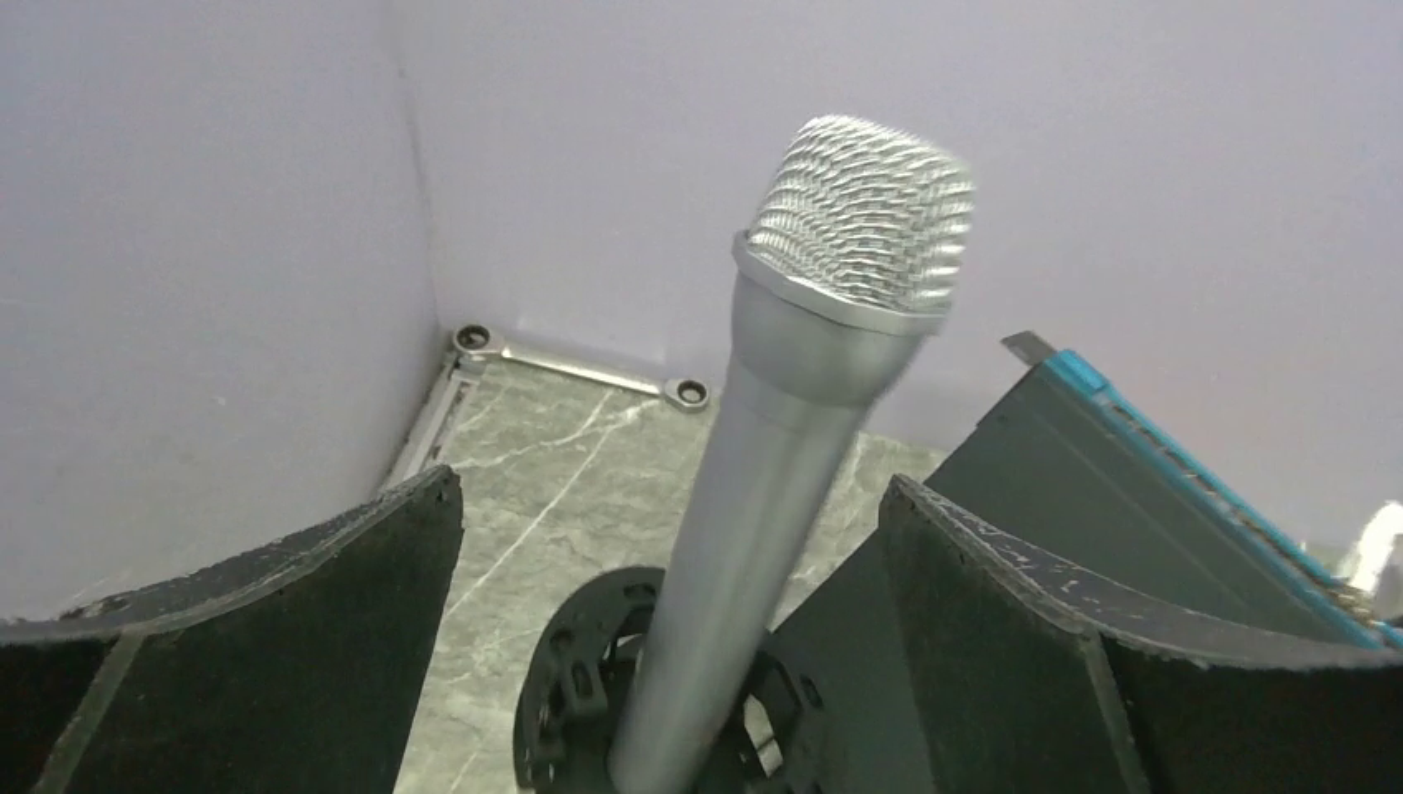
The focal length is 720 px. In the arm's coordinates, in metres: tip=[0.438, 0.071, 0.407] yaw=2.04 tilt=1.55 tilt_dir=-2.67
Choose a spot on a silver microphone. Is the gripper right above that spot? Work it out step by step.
Silver microphone: pixel (778, 447)
Spot straight below the gripper: (628, 643)
Gap right in the image ≈ 0.026 m
Gap up in the image ≈ 0.016 m
Image right, in the arm's axes = (cos(yaw), sin(yaw)) = (cos(2.04), sin(2.04)) = (-0.452, 0.892)
Image up, in the arm's axes = (-sin(yaw), cos(yaw)) = (-0.892, -0.452)
Move = gap right * image right + gap up * image up = 0.026 * (-0.452, 0.892) + 0.016 * (-0.892, -0.452) = (-0.026, 0.016) m
Goal = tip + move = (0.438, 0.071) + (-0.026, 0.016) = (0.412, 0.087) m
Length of the move = sqrt((-0.026)^2 + 0.016^2) = 0.031 m
Lined up (within 0.02 m)? 0.031 >= 0.02, so no
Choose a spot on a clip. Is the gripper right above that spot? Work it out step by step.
Clip: pixel (571, 703)
Spot straight below the gripper: (628, 643)
Gap right in the image ≈ -0.015 m
Gap up in the image ≈ -0.016 m
Image right, in the arm's axes = (cos(yaw), sin(yaw)) = (cos(2.04), sin(2.04)) = (-0.452, 0.892)
Image up, in the arm's axes = (-sin(yaw), cos(yaw)) = (-0.892, -0.452)
Move = gap right * image right + gap up * image up = -0.015 * (-0.452, 0.892) + (-0.016) * (-0.892, -0.452) = (0.021, -0.006) m
Goal = tip + move = (0.438, 0.071) + (0.021, -0.006) = (0.459, 0.065) m
Length of the move = sqrt(0.021^2 + (-0.006)^2) = 0.022 m
Lined up (within 0.02 m)? 0.022 >= 0.02, so no
